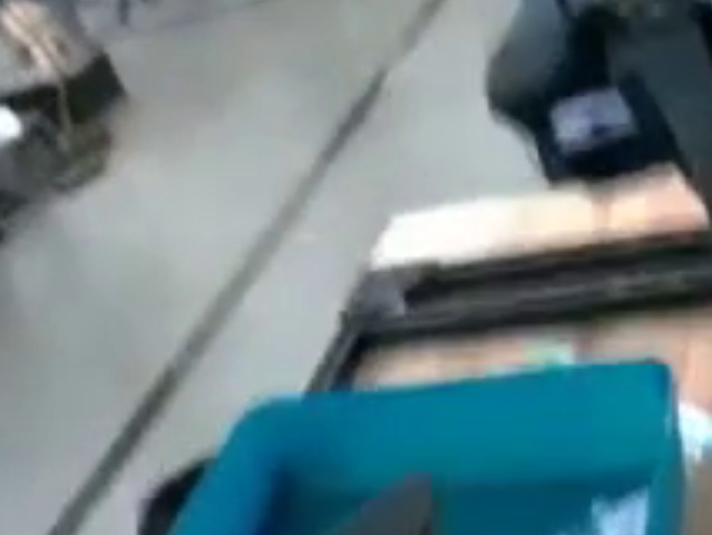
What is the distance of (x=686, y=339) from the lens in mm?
639

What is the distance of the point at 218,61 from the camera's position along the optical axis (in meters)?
5.131

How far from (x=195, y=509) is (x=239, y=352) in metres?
2.214

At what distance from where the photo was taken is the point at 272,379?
2606 mm

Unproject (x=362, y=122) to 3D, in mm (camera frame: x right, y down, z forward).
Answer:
(36, -496, 3829)

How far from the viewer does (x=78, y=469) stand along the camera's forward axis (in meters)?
2.590

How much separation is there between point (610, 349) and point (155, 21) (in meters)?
5.599

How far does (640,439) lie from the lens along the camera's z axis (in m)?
0.555

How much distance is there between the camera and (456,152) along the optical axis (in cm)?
331.8

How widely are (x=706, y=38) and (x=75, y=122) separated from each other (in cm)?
484.6

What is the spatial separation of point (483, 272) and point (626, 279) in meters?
0.117

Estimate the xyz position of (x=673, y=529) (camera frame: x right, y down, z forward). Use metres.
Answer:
(0.149, 0.123, 0.487)

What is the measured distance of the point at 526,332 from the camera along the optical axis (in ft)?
2.338

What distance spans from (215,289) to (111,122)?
1.996m

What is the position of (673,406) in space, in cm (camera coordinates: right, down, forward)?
(15.6, 6.8, 51.4)

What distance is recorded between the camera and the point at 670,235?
0.724 meters

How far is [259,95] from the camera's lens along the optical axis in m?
4.458

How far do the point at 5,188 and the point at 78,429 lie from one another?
2001 millimetres
